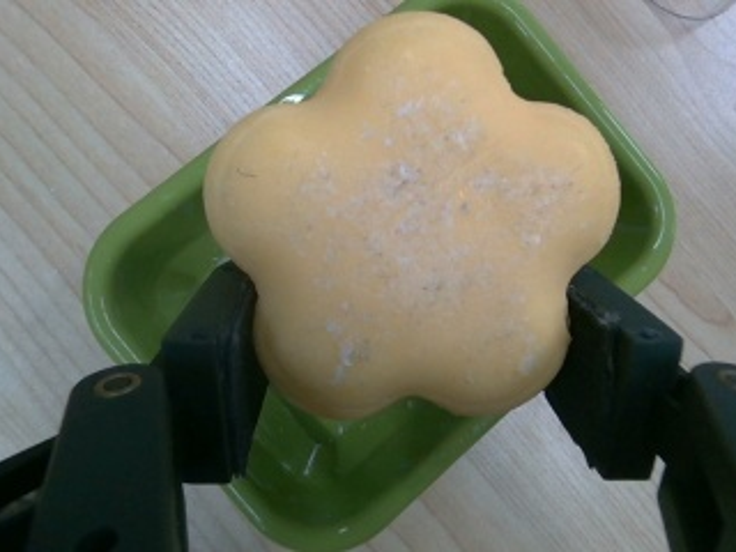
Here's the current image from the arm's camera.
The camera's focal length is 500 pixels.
- At what distance from the camera does the surface at (677,72) appear, in mm?
- About 166 mm
- What depth does the camera see the green plastic dish at pixel (132,265) at, in mm?
- About 115 mm
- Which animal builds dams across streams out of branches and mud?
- The beaver
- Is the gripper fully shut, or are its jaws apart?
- Open, jaws apart around an object
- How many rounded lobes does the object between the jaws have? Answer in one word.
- Five
- How far off is the flower-shaped orange soap at pixel (415,212) from whoever took this picture, in mm?
- About 69 mm
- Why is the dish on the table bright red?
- It isn't red; it's green.
- If I drew a straight line from the green plastic dish at pixel (132,265) to the surface at (244,500), how long would it be, in mm?
- About 58 mm
